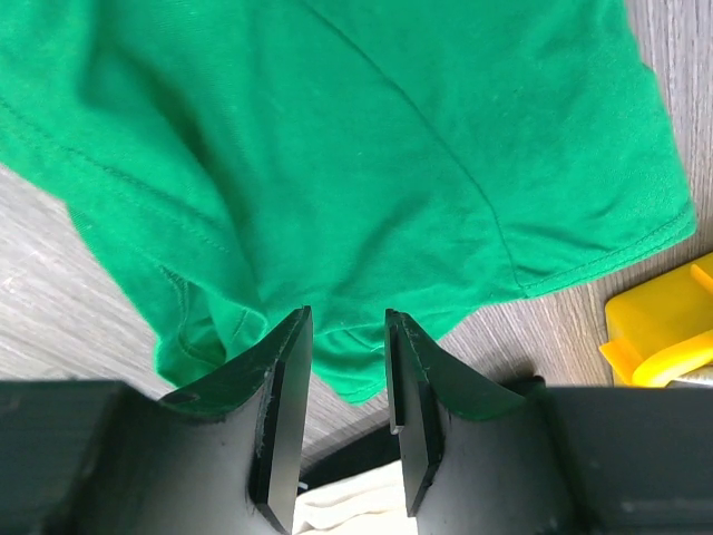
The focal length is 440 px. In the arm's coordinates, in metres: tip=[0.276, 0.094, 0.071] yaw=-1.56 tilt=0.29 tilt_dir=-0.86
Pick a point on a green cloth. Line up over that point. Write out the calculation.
Green cloth: pixel (435, 161)
Spot straight below the gripper: (329, 248)
Offset right in the image: about 0.038 m
Offset up in the image: about 0.039 m
Image right, in the arm's axes = (cos(yaw), sin(yaw)) = (cos(-1.56), sin(-1.56)) = (0.011, -1.000)
Image up, in the arm's axes = (-sin(yaw), cos(yaw)) = (1.000, 0.011)
Move = offset right * image right + offset up * image up = 0.038 * (0.011, -1.000) + 0.039 * (1.000, 0.011) = (0.039, -0.038) m
New position = tip + move = (0.276, 0.094) + (0.039, -0.038) = (0.315, 0.056) m
Length of the move = sqrt(0.039^2 + (-0.038)^2) = 0.054 m
Lined up to begin with (within 0.02 m)? 0.054 >= 0.02, so no
